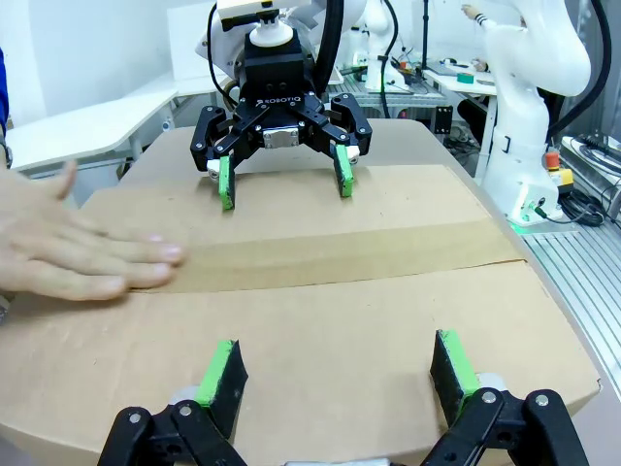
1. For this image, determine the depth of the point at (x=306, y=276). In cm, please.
Seen from the camera, the point at (x=306, y=276) lies at a depth of 20.7cm.
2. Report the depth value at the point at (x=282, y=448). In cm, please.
Looking through the camera, the point at (x=282, y=448) is about 11.6cm away.
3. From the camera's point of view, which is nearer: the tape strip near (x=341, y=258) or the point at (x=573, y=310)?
Of the tape strip near (x=341, y=258) and the point at (x=573, y=310), the shallower in depth is the tape strip near (x=341, y=258).
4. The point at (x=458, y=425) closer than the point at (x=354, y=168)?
yes
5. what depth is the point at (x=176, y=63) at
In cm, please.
The camera sees the point at (x=176, y=63) at a depth of 164.6cm.
